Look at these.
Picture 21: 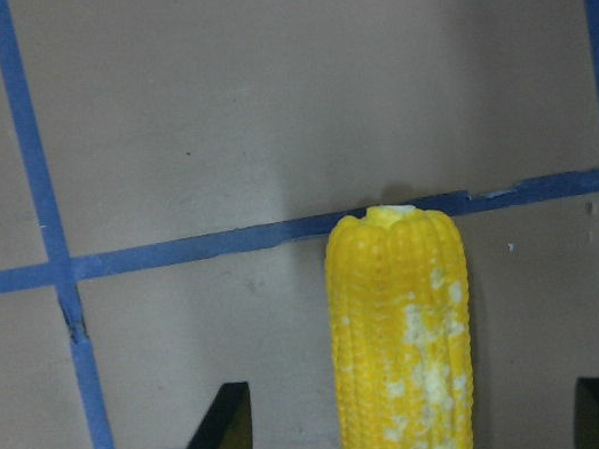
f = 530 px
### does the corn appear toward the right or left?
Right

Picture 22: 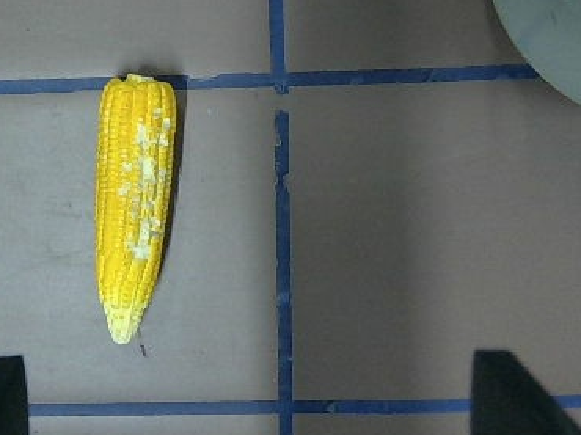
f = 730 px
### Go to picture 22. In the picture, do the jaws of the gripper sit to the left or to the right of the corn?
Right

